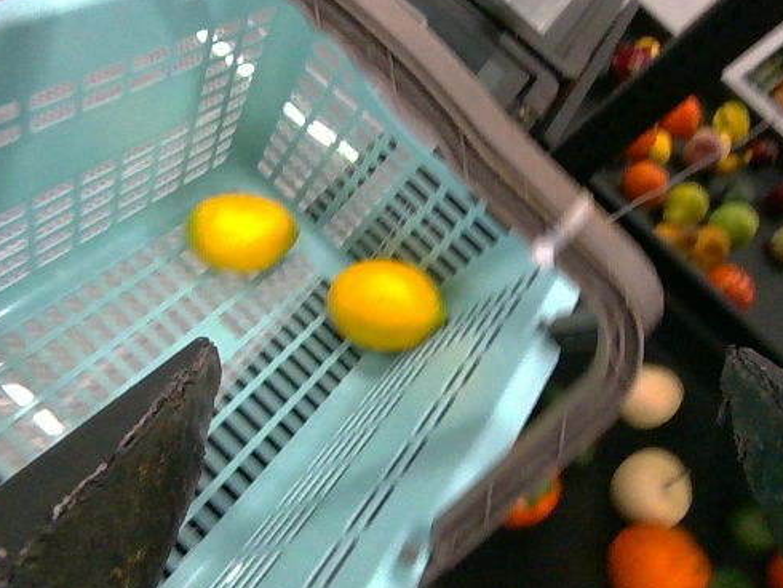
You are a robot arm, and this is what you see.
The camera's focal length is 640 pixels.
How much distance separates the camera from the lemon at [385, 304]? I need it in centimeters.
Around 45.9 centimeters
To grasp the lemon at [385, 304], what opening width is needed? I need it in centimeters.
Around 7.6 centimeters
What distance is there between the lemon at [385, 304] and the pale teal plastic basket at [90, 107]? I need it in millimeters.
Around 228 millimeters
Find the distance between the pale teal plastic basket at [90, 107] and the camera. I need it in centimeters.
Around 33.9 centimeters
